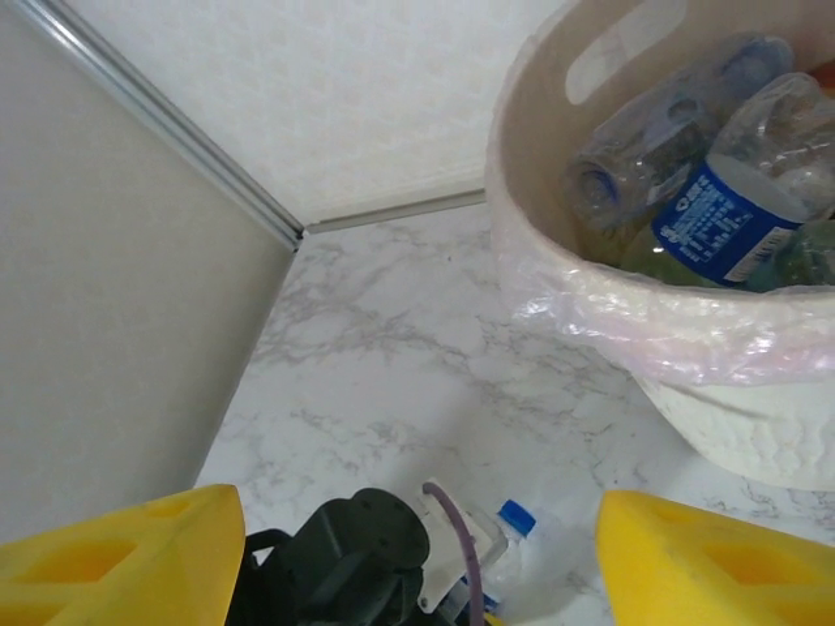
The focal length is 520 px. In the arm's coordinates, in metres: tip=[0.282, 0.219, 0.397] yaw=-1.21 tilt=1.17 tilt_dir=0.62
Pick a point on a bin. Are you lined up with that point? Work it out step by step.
Bin: at (731, 417)
Where the gripper would land if lowered vertically: below the picture
Gap right in the picture ≈ 0.062 m
Gap up in the picture ≈ 0.099 m
Picture right, in the arm's axes = (cos(yaw), sin(yaw)) = (cos(-1.21), sin(-1.21)) = (0.353, -0.936)
Picture up, in the arm's axes = (-sin(yaw), cos(yaw)) = (0.936, 0.353)
Move = gap right * picture right + gap up * picture up = 0.062 * (0.353, -0.936) + 0.099 * (0.936, 0.353) = (0.115, -0.023) m
Target = tip + move = (0.282, 0.219) + (0.115, -0.023) = (0.397, 0.196) m
Distance to move = sqrt(0.115^2 + (-0.023)^2) = 0.117 m
Lined up (within 0.02 m)? 0.117 >= 0.02, so no
